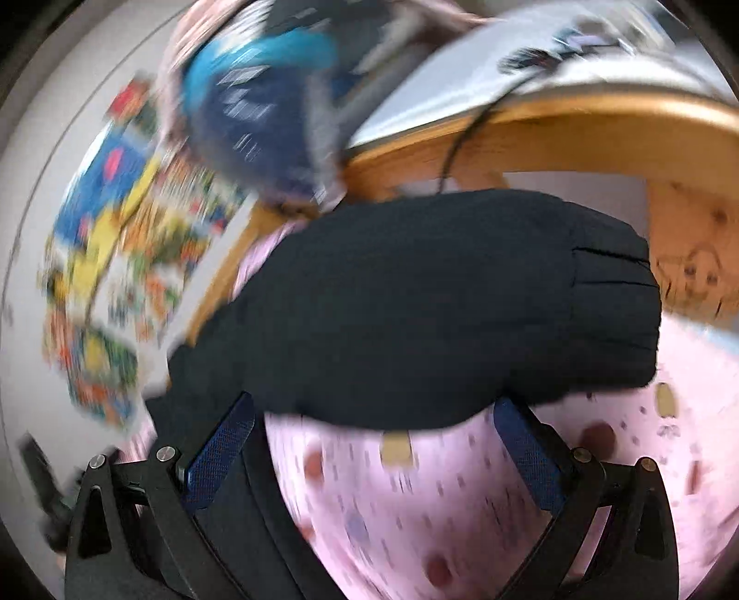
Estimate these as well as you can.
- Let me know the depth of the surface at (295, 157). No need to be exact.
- roughly 0.28 meters
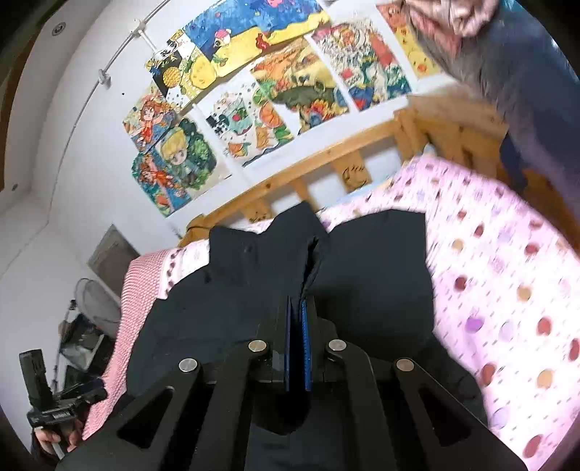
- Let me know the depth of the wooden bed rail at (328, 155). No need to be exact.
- roughly 0.79 meters
